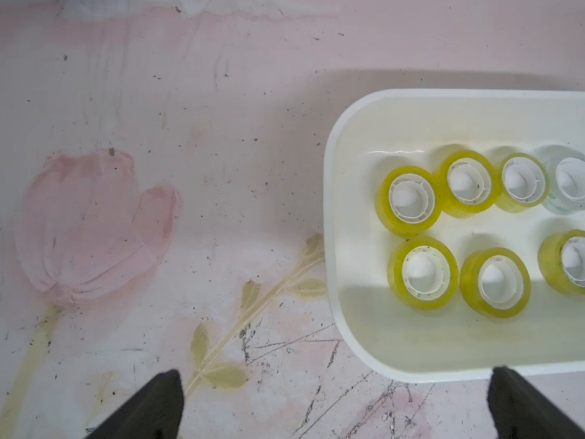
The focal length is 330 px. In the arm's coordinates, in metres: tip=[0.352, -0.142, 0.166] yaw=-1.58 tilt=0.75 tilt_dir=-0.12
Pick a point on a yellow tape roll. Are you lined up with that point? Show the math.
Yellow tape roll: pixel (421, 269)
Where the gripper would land if lowered vertically: (317, 338)
Gap right in the image ≈ 0.081 m
Gap up in the image ≈ 0.046 m
Image right, in the arm's axes = (cos(yaw), sin(yaw)) = (cos(-1.58), sin(-1.58)) = (-0.009, -1.000)
Image up, in the arm's axes = (-sin(yaw), cos(yaw)) = (1.000, -0.009)
Move = gap right × image right + gap up × image up = 0.081 × (-0.009, -1.000) + 0.046 × (1.000, -0.009) = (0.045, -0.081) m
Goal = tip + move = (0.352, -0.142) + (0.045, -0.081) = (0.397, -0.223) m
Distance to move = √(0.045² + (-0.081)²) = 0.093 m
Lined up (within 0.02 m)? 0.093 ≥ 0.02, so no
